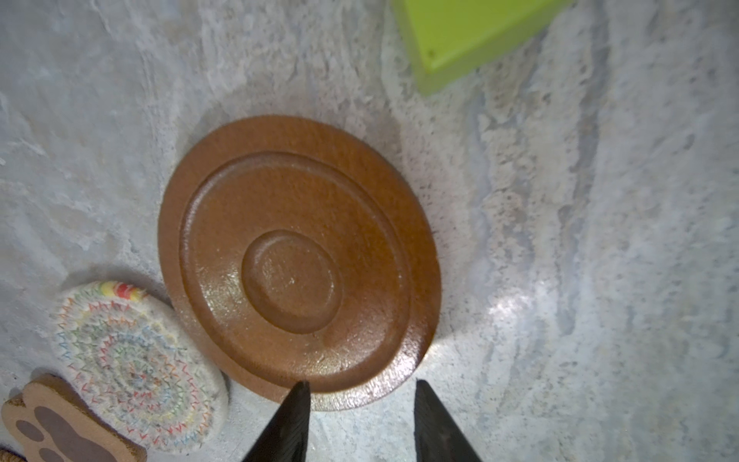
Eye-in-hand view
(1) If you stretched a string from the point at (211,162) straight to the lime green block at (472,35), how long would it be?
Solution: 3.3 in
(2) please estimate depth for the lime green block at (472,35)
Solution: 1.9 in
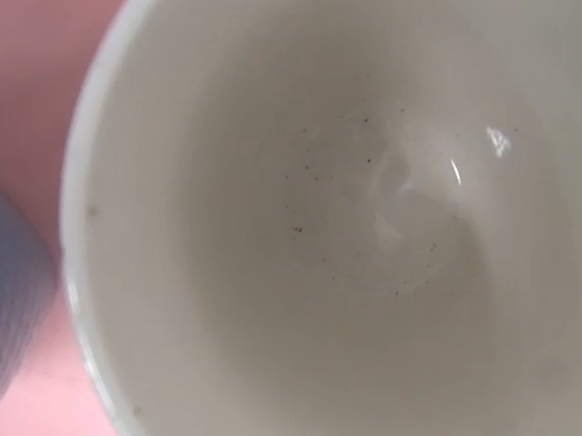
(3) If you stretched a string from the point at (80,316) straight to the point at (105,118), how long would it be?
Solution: 0.8 in
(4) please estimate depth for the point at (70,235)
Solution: 2.8 in
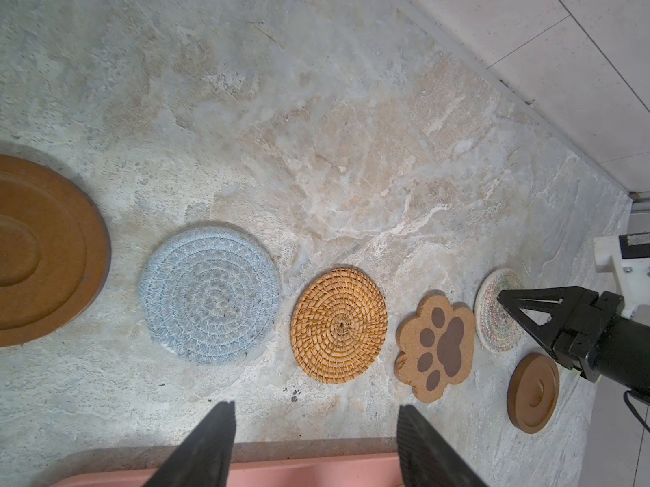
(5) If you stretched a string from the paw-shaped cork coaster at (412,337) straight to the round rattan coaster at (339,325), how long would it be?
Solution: 3.6 in
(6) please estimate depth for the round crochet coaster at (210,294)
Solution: 8.4 in
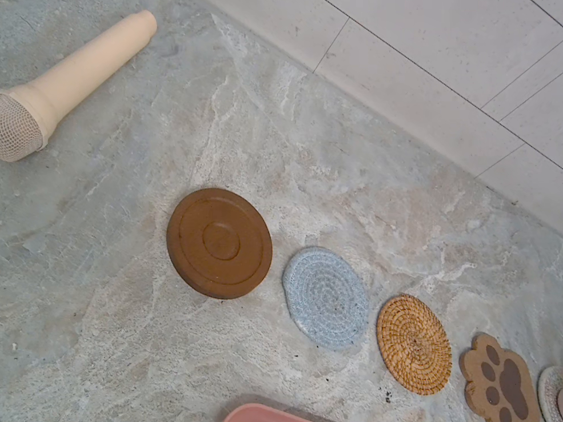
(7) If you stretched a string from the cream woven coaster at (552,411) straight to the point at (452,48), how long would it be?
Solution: 18.1 in
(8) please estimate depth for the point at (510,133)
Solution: 25.5 in
